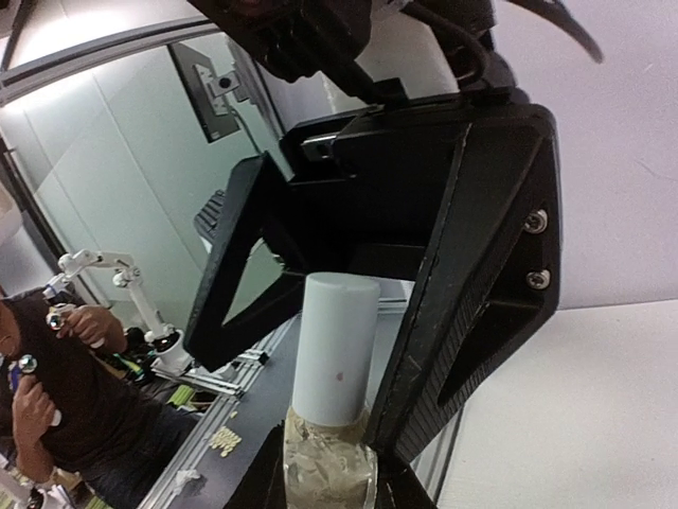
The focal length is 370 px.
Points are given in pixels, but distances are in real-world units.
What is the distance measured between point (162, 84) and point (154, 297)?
4.444ft

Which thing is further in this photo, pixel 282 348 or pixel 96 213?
pixel 96 213

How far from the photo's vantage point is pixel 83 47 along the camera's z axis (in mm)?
343

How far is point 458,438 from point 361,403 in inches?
22.18

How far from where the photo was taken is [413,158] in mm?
109

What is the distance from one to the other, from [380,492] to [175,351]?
3.288ft

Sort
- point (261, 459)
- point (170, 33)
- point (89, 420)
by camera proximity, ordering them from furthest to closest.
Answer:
point (89, 420)
point (170, 33)
point (261, 459)

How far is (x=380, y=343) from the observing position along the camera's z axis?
788mm

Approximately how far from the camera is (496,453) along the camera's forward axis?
0.473 m

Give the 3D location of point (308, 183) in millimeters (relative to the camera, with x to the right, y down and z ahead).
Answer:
(-9, -29, 146)

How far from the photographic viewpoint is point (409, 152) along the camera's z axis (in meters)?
0.108

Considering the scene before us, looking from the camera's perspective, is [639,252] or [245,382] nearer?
[639,252]

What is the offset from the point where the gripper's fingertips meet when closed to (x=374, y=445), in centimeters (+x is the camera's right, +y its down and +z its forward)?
(0.7, -0.9, -2.1)

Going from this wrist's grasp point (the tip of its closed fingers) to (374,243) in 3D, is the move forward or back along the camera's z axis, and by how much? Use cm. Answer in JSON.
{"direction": "forward", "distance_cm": 5.7}

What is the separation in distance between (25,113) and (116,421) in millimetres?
2043

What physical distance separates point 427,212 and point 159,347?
990 mm

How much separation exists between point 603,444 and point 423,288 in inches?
22.46

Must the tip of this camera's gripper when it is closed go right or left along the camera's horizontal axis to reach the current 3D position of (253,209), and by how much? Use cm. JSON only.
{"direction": "left", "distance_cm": 3.2}

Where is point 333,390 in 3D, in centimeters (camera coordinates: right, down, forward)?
(0.0, 2.8, 7.1)

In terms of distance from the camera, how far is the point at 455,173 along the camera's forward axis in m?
0.087

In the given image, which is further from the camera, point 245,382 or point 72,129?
point 72,129

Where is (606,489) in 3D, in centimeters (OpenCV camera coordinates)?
(38.6, 32.8, 33.5)

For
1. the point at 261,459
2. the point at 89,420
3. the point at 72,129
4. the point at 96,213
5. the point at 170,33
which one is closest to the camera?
the point at 261,459

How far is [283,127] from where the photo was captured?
0.705 meters

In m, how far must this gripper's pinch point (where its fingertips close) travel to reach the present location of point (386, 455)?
0.023

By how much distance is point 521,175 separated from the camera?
79mm

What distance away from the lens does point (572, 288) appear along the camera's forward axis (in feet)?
2.116
